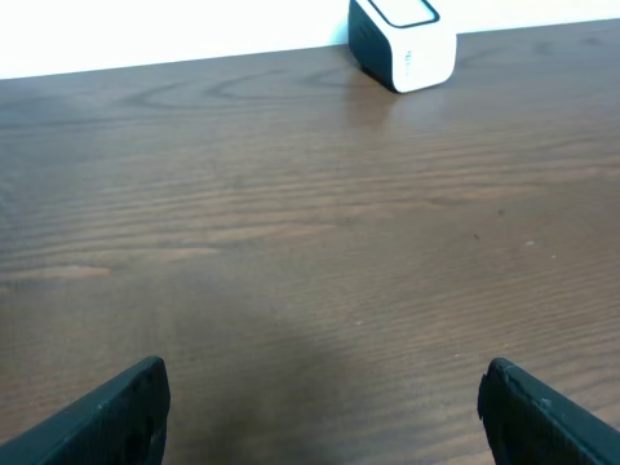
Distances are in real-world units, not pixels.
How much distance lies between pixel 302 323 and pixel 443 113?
29.5cm

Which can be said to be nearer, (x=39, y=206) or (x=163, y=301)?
(x=163, y=301)

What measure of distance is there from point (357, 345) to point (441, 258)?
9.3cm

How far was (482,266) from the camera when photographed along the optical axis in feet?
0.93

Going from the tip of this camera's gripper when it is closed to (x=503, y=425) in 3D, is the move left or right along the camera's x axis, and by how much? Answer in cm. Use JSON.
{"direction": "right", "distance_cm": 3.8}

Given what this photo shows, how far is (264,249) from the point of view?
0.30 metres

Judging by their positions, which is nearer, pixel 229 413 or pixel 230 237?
pixel 229 413

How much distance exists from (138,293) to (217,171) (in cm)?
13.6

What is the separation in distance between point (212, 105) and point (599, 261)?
0.39 meters

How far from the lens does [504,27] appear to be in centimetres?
62.1

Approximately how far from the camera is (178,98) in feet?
1.52

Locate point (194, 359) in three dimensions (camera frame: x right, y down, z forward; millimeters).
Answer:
(-65, 72, 238)

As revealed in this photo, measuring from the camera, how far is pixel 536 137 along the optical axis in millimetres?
402

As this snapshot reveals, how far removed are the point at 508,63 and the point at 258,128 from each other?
344mm

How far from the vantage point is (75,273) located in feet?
0.94

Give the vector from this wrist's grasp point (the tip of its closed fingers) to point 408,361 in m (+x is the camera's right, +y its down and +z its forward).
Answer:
(0.054, 0.038, 0.139)

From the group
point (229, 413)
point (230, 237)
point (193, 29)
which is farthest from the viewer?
point (193, 29)

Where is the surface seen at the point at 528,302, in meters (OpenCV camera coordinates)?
(0.139, 0.045, 0.261)

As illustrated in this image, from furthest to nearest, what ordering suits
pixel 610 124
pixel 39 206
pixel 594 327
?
pixel 610 124 > pixel 39 206 > pixel 594 327

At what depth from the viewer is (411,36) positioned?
16.97 inches

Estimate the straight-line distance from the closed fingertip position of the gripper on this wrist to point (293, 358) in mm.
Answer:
147

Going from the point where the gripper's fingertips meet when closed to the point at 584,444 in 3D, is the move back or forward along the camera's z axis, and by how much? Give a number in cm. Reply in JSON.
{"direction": "back", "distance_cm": 3.7}

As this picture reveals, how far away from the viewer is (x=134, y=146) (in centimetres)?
39.7

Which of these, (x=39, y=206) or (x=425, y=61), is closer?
(x=39, y=206)

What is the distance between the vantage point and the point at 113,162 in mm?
380

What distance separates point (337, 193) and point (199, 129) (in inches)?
6.53

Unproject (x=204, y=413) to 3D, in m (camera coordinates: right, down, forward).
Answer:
(-0.054, 0.093, 0.216)
